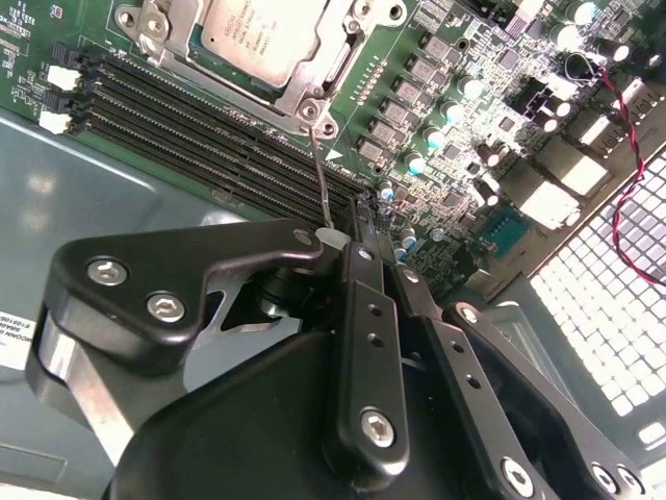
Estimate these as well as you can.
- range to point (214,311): 96 mm
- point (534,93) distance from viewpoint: 181 mm
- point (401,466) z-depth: 62 mm
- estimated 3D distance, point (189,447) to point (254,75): 152 mm
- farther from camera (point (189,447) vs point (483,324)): point (483,324)
